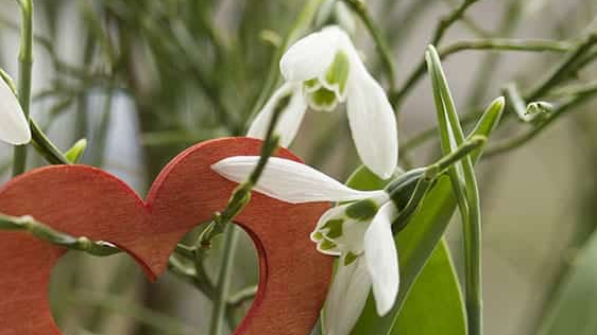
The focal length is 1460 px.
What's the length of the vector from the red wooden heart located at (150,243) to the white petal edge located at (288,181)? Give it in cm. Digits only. 2.6
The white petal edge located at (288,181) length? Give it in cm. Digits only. 2.4
